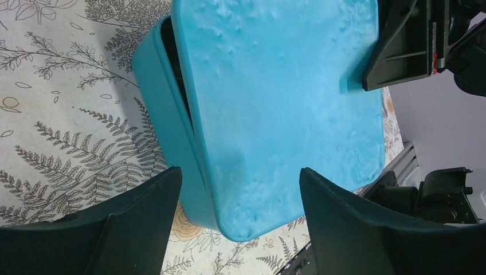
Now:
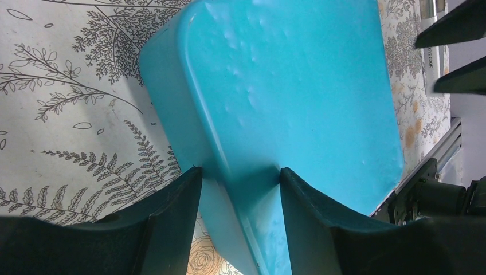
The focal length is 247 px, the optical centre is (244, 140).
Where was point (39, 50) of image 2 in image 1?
[85, 46]
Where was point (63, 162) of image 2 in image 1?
[91, 118]
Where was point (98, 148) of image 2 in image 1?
[114, 112]
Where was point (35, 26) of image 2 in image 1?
[84, 33]
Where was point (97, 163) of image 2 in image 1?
[113, 123]
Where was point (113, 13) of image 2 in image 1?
[131, 31]
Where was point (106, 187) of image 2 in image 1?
[118, 141]
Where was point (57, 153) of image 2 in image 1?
[88, 111]
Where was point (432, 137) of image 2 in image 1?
[387, 154]
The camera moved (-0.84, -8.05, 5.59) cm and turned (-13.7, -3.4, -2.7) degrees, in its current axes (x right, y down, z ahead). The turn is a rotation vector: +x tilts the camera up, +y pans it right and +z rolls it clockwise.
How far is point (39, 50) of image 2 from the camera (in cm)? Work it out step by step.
Same point in image 1: (85, 46)
Lens distortion: small
Without the rotation = (85, 46) rotated by (13.7, 3.4, 2.7) degrees = (92, -33)
Parallax in y = -33 - 50 = -83 px
Pixels from centre = -33 - 140 = -173 px
Depth = (focal length * move down - pixels from centre * move ahead) / parallax = (247 * (-8.05) - (-173) * 5.59) / (-83) = (-1988.35 - (-967.07)) / (-83) = -1021.28 / (-83) = 12.3 cm
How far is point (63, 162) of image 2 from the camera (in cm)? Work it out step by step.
Same point in image 1: (91, 118)
Lens distortion: small
Without the rotation = (91, 118) rotated by (13.7, 3.4, 2.7) degrees = (106, 51)
Parallax in y = 51 - 162 = -111 px
Pixels from centre = 51 - 140 = -89 px
Depth = (focal length * move down - pixels from centre * move ahead) / parallax = (247 * (-8.05) - (-89) * 5.59) / (-111) = (-1988.35 - (-497.51)) / (-111) = -1490.84 / (-111) = 13.4 cm
